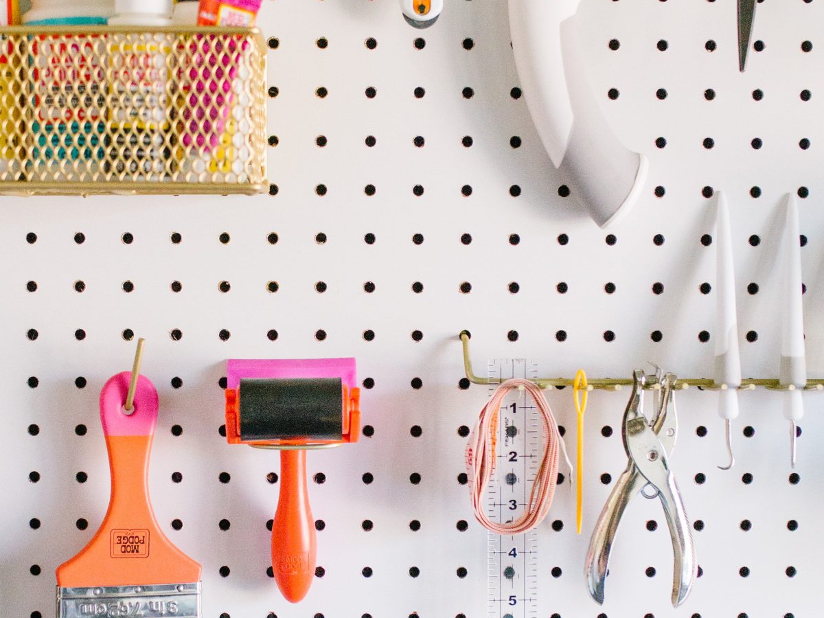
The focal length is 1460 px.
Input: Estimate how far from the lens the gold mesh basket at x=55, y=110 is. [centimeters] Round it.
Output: 69 cm
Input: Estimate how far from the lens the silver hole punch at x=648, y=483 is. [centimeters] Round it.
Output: 77 cm
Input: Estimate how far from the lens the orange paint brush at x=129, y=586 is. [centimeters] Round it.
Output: 76 cm
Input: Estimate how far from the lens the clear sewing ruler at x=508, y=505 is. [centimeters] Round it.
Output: 80 cm
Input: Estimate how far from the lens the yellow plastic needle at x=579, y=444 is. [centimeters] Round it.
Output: 78 cm
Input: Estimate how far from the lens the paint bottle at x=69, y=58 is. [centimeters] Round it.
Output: 69 cm
